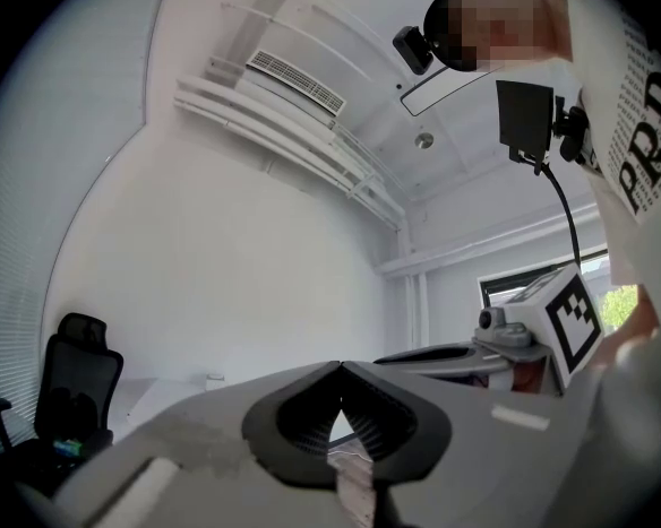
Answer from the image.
the surface at (336, 345) z distance from camera:
6.0 feet
distance the surface at (249, 150) to the surface at (410, 256):
8.2 feet
Euclidean distance the surface at (361, 210) to the surface at (336, 345):
7.0 feet
the surface at (391, 162) z distance from camera:
7.7 feet
the surface at (289, 124) depth from viewpoint:
4.9 feet
the surface at (361, 210) rearward offset from the surface at (229, 379):
5.6 feet
the surface at (249, 150) depth from viewpoint:
6.0 feet
